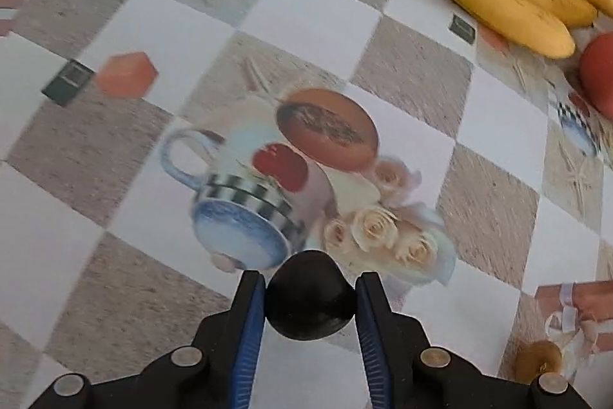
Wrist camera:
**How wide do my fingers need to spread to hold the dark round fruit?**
Measured across, the dark round fruit comes to 2.7 cm.

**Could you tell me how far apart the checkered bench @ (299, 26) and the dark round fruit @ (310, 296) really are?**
As the crow flies, the checkered bench to the dark round fruit is 15.3 cm.

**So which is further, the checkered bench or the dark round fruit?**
Between the checkered bench and the dark round fruit, the more distant from the lens is the checkered bench.

